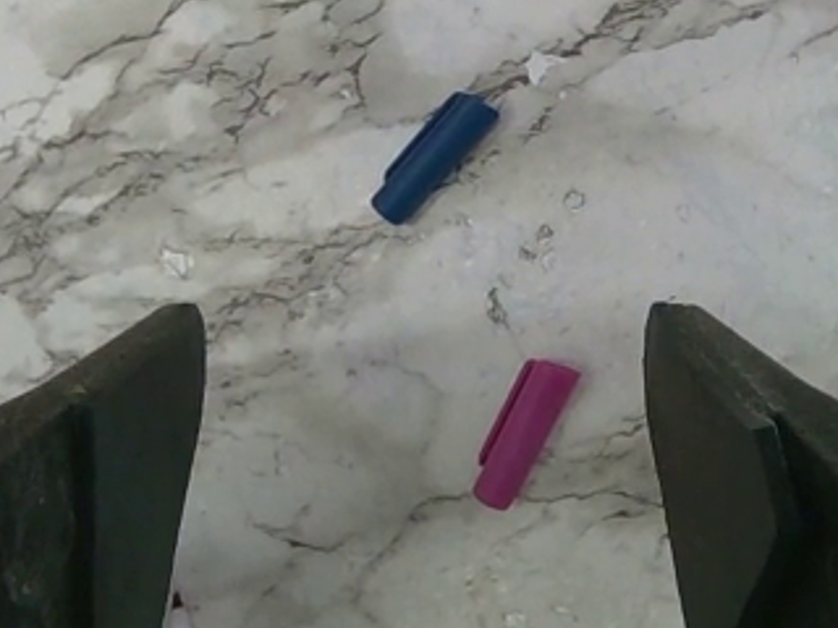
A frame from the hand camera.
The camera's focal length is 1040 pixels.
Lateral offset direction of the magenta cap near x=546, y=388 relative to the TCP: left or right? Confirmed: right.
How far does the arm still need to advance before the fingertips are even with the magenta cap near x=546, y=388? The magenta cap near x=546, y=388: 1.9in.
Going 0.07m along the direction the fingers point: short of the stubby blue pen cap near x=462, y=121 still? Yes
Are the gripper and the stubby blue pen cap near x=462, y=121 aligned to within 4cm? No
